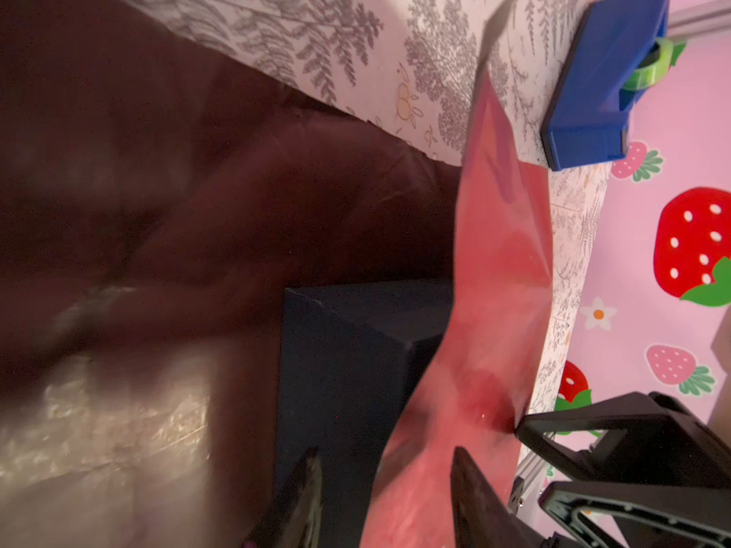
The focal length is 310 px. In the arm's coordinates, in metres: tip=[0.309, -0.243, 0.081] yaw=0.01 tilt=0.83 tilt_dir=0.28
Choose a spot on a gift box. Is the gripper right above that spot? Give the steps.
Gift box: at (355, 361)
Spot straight below the gripper: (384, 465)
Gap right in the picture: about 0.007 m, after correcting for the viewing angle (in raw pixels, the point is left of the landing spot)
Gap up in the picture: about 0.022 m
Picture right, in the arm's axes = (cos(yaw), sin(yaw)) = (cos(0.01), sin(0.01)) = (1.000, 0.010)
Picture up, in the arm's axes = (-sin(yaw), cos(yaw)) = (-0.010, 1.000)
Move = gap right * picture right + gap up * picture up = 0.007 * (1.000, 0.010) + 0.022 * (-0.010, 1.000) = (0.007, 0.022) m
Target = tip + move = (0.309, -0.243) + (0.007, 0.022) = (0.316, -0.221) m
Length of the move = sqrt(0.007^2 + 0.022^2) = 0.023 m
Lined up (within 0.02 m)? 0.023 >= 0.02, so no
